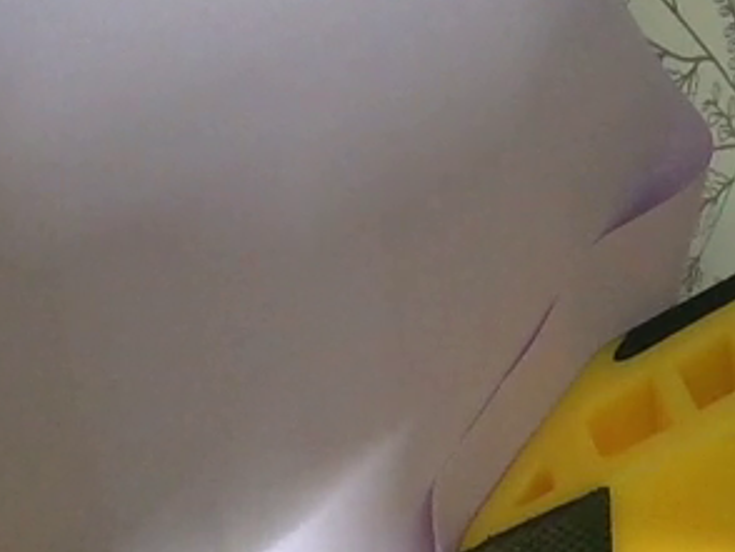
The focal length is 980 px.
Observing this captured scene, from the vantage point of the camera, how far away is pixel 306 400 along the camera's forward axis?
10.1cm

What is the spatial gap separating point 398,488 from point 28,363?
0.052m

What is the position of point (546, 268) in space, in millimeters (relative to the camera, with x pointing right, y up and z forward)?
(22, 1, 126)

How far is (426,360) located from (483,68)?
0.033 m

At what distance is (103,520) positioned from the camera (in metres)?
0.087

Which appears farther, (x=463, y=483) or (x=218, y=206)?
(x=463, y=483)

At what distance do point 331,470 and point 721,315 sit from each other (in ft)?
0.188

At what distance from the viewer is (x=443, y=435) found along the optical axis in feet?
0.392

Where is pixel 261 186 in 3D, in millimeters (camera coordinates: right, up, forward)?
(-10, 8, 91)

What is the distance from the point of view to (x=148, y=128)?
81 millimetres

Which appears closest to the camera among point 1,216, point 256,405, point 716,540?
point 1,216

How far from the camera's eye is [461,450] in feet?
0.401

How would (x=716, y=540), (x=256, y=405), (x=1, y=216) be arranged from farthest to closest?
(x=716, y=540), (x=256, y=405), (x=1, y=216)

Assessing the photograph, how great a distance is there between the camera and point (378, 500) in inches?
4.47

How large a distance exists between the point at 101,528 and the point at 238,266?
0.027m

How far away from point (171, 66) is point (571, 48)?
5.6cm

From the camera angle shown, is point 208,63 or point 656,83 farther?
point 656,83

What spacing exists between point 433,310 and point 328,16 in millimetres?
37

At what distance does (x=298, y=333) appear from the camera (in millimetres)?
99

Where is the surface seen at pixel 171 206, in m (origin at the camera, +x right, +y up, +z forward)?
(-0.017, 0.006, 0.084)

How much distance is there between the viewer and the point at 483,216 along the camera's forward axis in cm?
11.5

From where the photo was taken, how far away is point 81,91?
7.6cm

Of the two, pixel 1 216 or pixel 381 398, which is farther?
pixel 381 398
